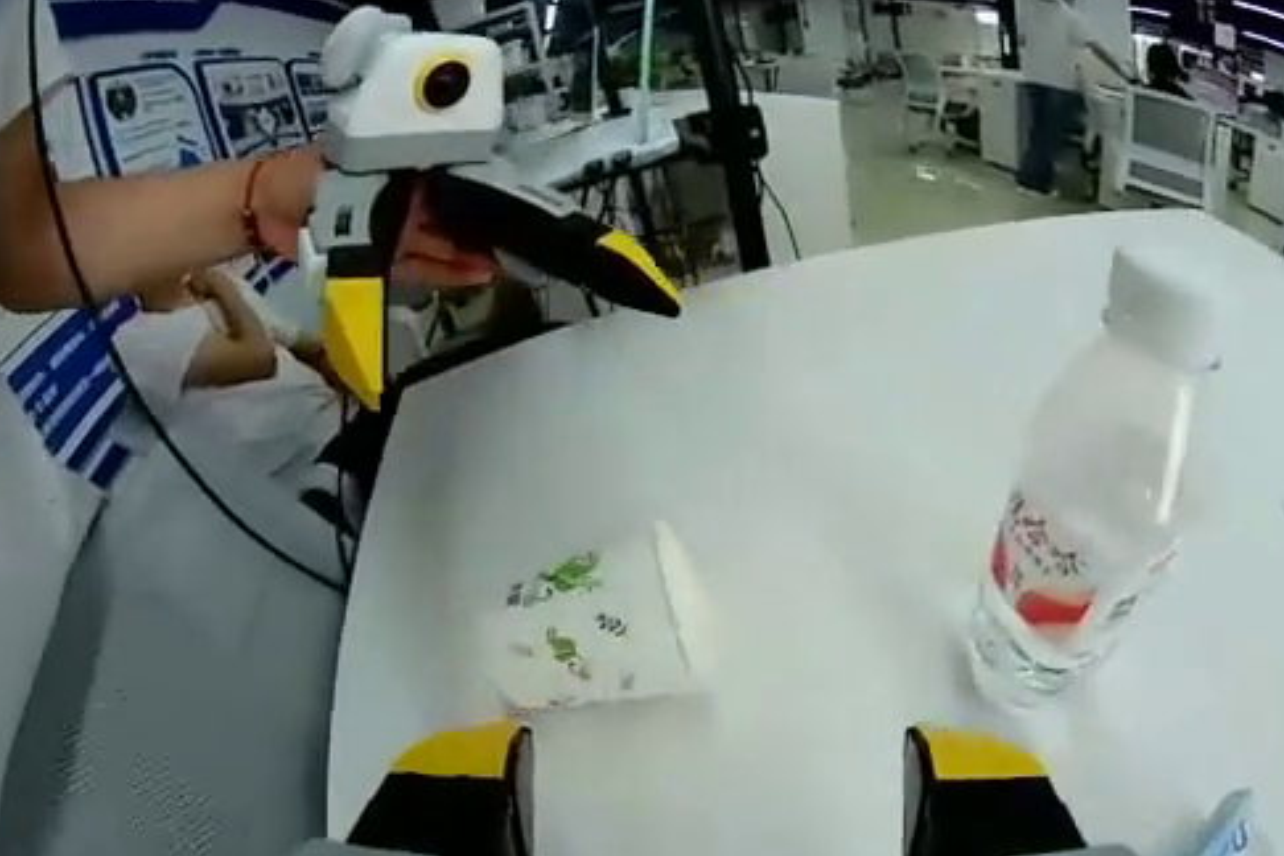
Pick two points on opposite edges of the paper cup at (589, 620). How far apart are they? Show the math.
Actual size ≈ 5.8 cm
Opposite edges: (566, 558), (619, 699)
Apparent size = √((619 − 566)² + (699 − 558)²) = 151 px
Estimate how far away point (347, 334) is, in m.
0.134
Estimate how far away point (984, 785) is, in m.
0.077
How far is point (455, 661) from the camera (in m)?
0.253
